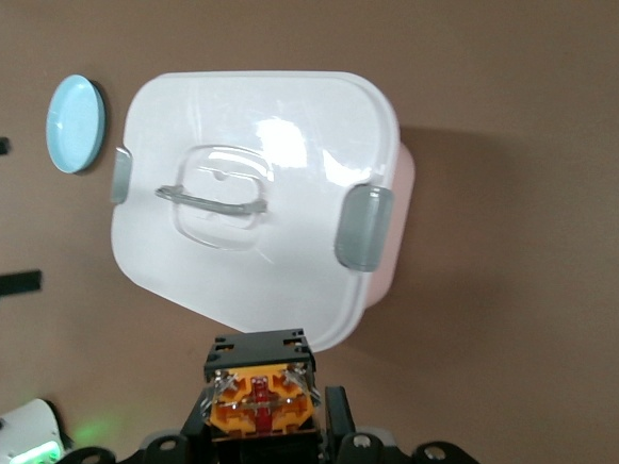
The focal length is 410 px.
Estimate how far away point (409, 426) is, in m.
0.45
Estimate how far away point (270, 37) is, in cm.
55.3
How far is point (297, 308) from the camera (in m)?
0.35
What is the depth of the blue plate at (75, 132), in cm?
76.5
